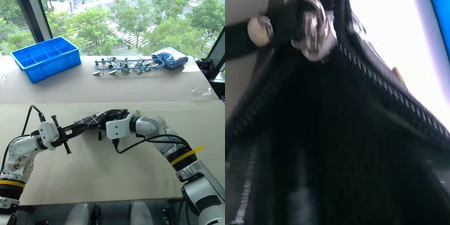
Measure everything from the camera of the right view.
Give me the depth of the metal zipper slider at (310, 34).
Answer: 6.5 cm
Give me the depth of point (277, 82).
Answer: 6.8 cm
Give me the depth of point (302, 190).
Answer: 7.0 cm
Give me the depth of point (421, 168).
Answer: 6.3 cm
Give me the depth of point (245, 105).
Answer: 6.8 cm
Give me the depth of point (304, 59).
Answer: 7.0 cm
